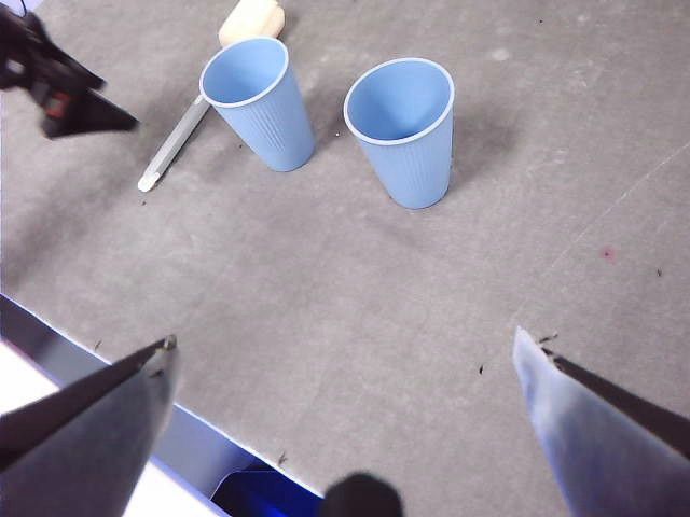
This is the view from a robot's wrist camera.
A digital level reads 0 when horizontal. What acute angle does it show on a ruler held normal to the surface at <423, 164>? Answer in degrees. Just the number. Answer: 4
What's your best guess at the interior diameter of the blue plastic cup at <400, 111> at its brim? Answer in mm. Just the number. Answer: 74
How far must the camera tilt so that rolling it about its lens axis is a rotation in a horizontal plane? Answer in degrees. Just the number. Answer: 31
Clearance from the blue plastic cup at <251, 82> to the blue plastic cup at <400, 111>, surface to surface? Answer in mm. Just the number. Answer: 65
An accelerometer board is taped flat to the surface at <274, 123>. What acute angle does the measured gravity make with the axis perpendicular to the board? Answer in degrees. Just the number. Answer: 82
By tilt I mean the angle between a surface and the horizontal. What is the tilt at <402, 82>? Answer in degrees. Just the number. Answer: 84
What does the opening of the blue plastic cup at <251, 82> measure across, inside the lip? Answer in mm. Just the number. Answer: 70
